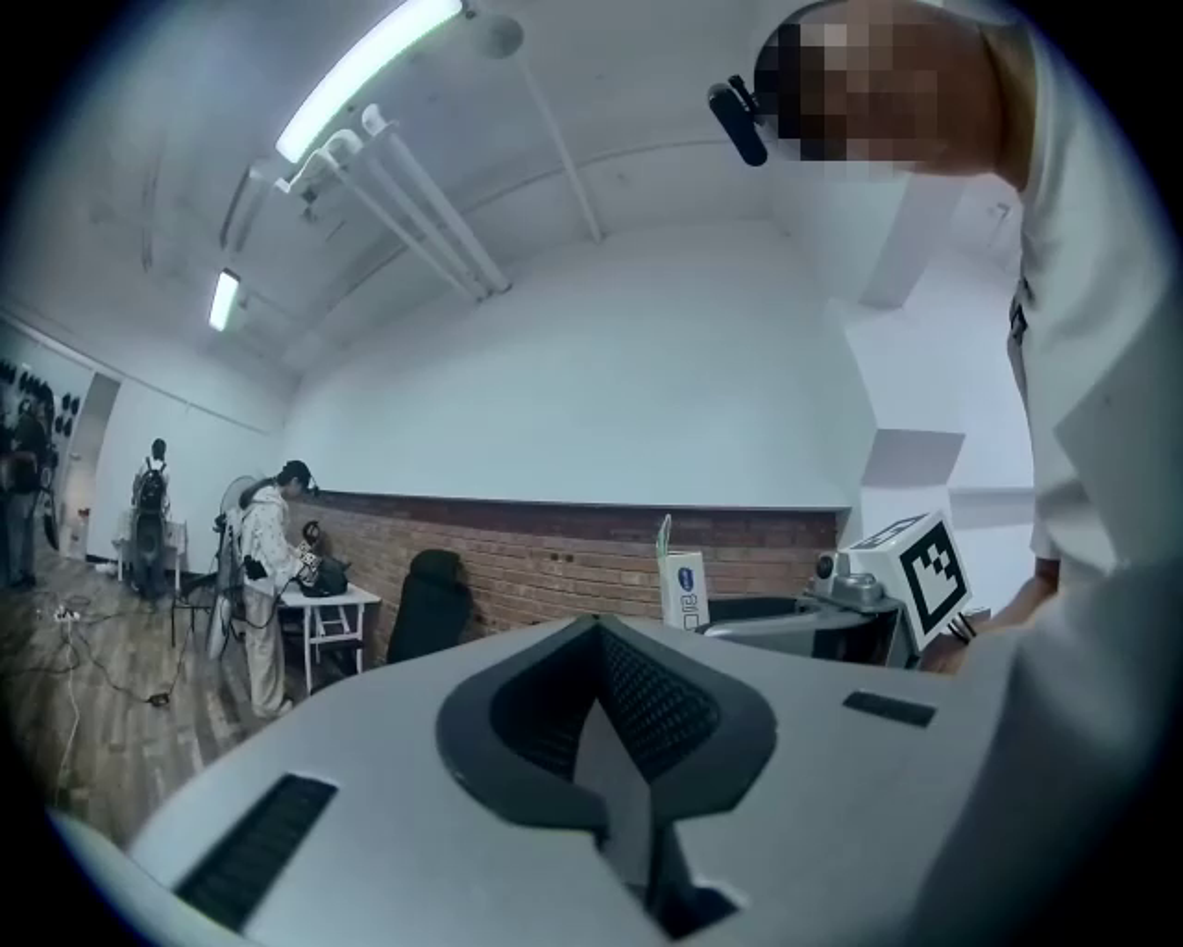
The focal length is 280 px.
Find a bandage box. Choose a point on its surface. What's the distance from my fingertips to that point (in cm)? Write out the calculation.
Where the fingertips would meet: at (606, 601), depth ≈ 11.0 cm
Bandage box: at (679, 570), depth ≈ 15.7 cm
Forward = object depth − fingertip depth = 15.7 − 11.0 = 4.7 cm
Right of the fingertips ≈ 4.7 cm
Down from the fingertips ≈ 0.5 cm
Straight-line distance = √(forward² + right² + down²) = √(4.7² + 4.7² + 0.5²) = 6.7 cm
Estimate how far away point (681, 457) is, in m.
0.998
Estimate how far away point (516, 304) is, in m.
1.558
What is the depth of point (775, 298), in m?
1.006
